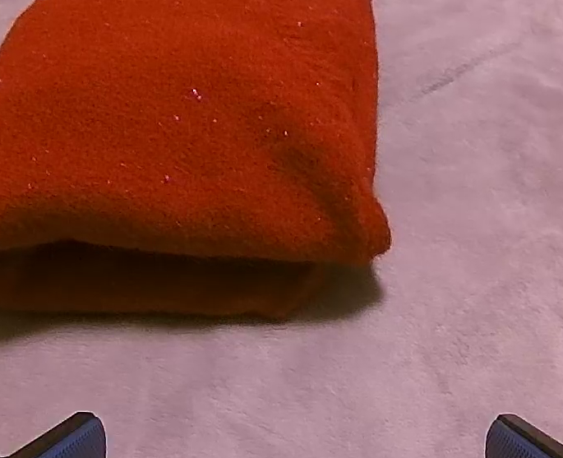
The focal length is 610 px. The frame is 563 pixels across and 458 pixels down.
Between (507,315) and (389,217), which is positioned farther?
(389,217)

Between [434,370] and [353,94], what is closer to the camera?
[434,370]

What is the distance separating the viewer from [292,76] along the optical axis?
301mm

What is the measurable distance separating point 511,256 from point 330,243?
112mm

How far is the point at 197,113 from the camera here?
0.940ft

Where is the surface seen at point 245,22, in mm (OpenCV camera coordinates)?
(-21, -117, 335)

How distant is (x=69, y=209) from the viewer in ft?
0.867

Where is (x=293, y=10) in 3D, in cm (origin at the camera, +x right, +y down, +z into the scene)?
(0.7, -13.1, 35.3)

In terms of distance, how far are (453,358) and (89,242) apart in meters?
0.180

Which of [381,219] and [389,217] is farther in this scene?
[389,217]

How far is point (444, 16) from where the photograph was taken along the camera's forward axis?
471 mm

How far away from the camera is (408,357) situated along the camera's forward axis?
0.284m

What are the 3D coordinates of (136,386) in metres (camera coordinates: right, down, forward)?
(-0.069, 0.074, 0.281)

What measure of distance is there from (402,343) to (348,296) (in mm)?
37

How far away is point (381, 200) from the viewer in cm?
34.9

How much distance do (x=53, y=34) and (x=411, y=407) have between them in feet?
0.932

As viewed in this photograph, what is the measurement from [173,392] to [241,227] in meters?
0.084

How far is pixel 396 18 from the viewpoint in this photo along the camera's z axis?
471mm

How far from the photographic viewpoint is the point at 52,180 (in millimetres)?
265

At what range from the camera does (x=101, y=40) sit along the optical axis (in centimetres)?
32.1

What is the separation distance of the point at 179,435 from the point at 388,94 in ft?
0.866
